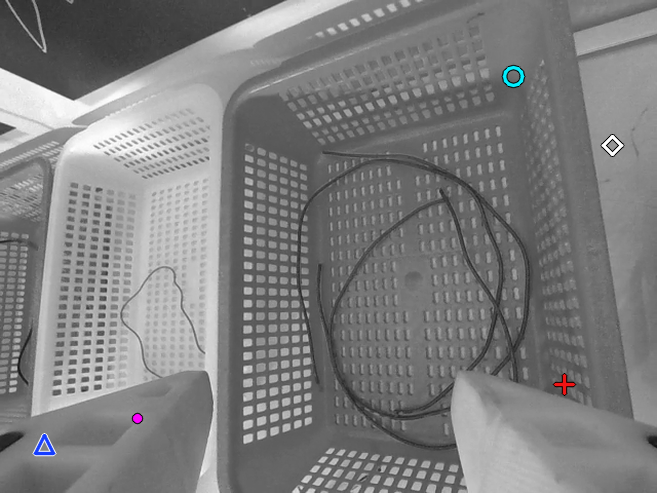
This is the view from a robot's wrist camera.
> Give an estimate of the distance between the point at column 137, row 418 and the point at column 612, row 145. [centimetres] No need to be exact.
about 35 cm
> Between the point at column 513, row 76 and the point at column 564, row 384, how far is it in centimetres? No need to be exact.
about 22 cm
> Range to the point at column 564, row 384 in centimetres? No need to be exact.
about 26 cm
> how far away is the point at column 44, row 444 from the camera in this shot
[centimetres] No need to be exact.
about 6 cm
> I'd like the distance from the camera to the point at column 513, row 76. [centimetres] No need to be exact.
about 30 cm
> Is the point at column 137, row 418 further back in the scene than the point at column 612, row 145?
no
